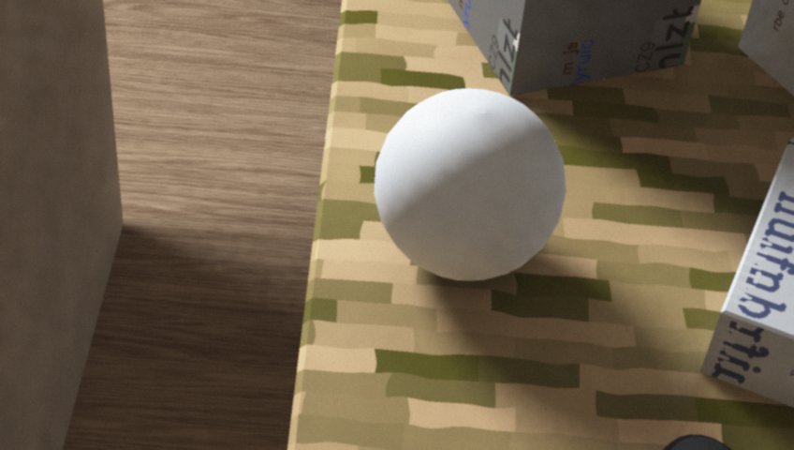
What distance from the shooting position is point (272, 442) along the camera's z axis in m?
1.185

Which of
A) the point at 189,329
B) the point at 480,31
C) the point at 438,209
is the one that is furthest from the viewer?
the point at 189,329

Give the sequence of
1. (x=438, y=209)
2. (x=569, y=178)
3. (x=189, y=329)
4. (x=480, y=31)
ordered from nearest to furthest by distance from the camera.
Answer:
(x=438, y=209) < (x=569, y=178) < (x=480, y=31) < (x=189, y=329)

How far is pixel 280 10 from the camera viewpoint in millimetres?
1645

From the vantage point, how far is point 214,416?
1.200 m

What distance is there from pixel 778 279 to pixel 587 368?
0.196ft

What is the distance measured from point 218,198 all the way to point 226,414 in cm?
28.0

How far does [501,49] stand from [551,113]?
2.9 cm

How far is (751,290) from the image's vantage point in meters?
0.384

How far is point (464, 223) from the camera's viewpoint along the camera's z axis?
0.379 meters

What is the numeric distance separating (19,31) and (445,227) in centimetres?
61.2

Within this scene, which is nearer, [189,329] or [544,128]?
[544,128]

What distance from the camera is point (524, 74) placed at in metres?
0.478

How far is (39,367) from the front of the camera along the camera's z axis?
1.056 meters

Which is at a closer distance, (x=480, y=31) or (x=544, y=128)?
(x=544, y=128)

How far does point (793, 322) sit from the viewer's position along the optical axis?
0.377 m

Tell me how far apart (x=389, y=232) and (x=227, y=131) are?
1098 millimetres

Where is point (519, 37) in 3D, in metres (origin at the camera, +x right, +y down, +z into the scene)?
(0.042, -0.064, 0.465)

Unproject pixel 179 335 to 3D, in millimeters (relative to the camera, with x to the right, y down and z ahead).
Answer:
(-202, 102, 1265)

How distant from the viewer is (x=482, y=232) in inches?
14.99

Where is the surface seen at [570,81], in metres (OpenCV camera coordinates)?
(0.062, -0.051, 0.488)
